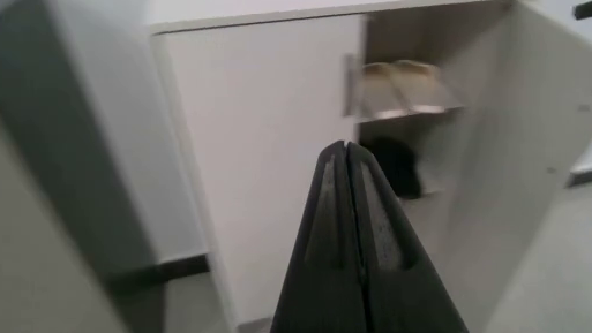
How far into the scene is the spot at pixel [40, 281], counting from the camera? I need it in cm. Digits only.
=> 61.4
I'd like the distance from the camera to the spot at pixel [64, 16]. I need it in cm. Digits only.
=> 65.6
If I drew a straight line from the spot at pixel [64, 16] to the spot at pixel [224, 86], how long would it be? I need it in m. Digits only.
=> 0.372
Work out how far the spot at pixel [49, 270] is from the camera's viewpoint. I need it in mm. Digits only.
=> 604
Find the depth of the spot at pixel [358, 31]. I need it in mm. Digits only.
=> 494
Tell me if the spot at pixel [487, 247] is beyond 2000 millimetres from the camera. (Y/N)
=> N
